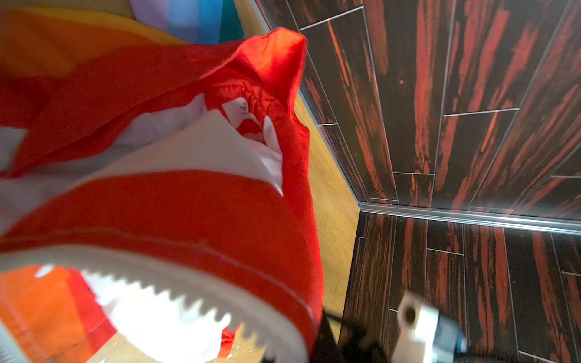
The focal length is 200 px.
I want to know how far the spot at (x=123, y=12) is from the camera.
18.2 centimeters
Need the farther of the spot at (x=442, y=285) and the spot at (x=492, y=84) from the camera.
The spot at (x=442, y=285)
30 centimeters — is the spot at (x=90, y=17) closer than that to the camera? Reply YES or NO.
YES
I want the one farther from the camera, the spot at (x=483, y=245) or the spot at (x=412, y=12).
The spot at (x=483, y=245)
